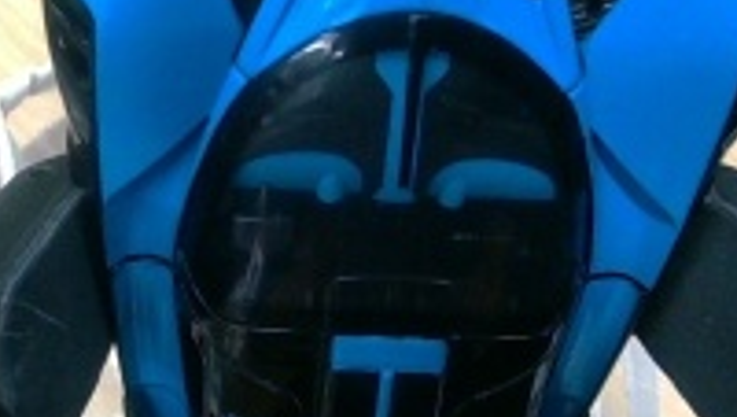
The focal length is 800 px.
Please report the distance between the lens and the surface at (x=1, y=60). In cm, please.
About 48 centimeters

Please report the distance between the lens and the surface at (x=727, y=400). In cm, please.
About 9 centimeters

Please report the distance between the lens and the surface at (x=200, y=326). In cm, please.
About 8 centimeters

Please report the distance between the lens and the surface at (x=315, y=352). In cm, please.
About 8 centimeters

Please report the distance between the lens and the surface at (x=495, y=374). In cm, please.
About 8 centimeters

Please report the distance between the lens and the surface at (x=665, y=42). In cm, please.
About 7 centimeters

